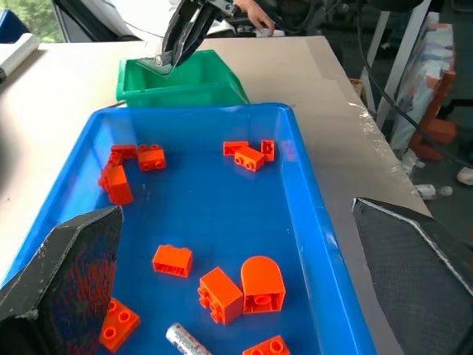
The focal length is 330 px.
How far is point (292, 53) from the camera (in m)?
0.603
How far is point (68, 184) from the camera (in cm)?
29.7
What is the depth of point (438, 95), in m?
1.112
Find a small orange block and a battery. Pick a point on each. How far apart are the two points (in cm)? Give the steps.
Small orange block: at (220, 296), depth ≈ 22.7 cm
Battery: at (177, 334), depth ≈ 22.6 cm
Gap in the image plane ≈ 4.0 cm
Depth gap = 22.7 - 22.6 = 0.1 cm
Total distance = √(gap in the image plane² + depth gap²) = √(4.0² + 0.1²) = 4.0 cm
